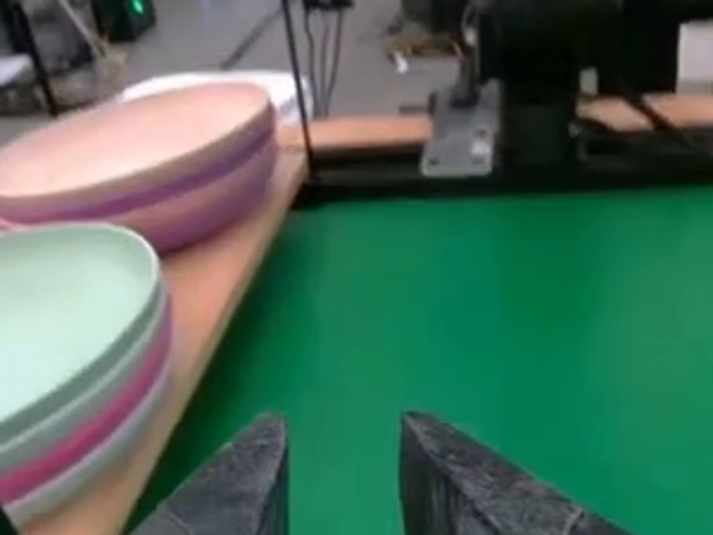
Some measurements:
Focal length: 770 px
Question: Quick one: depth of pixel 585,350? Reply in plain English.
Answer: From the lens, pixel 585,350 is about 40.8 cm away.

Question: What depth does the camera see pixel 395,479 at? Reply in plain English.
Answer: Pixel 395,479 has a depth from the camera of 34.5 cm.

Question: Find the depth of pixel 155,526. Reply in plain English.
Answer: The camera sees pixel 155,526 at a depth of 6.9 cm.

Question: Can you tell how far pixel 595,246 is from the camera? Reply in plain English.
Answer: Pixel 595,246 lies at roughly 49.4 cm from the camera.

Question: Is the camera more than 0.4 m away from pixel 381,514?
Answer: Nope

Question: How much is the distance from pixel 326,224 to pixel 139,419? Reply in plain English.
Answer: From pixel 326,224 to pixel 139,419 it is 28.4 cm.

